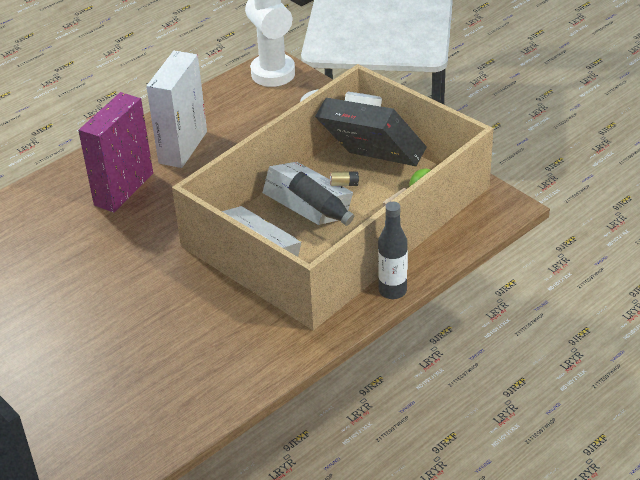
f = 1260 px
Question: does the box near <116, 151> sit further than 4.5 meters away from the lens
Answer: Nope.

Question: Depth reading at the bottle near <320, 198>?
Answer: Approximately 2.69 meters.

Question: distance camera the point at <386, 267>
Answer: Approximately 2.59 meters.

